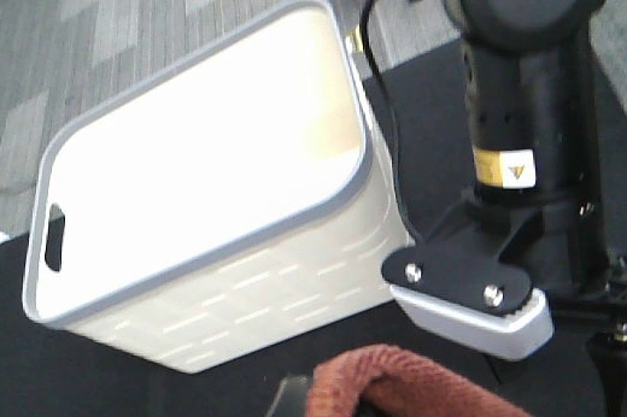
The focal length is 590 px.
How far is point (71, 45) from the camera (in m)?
2.83
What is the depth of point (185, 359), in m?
0.66
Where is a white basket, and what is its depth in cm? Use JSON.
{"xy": [234, 277], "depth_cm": 52.9}
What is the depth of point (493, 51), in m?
0.28
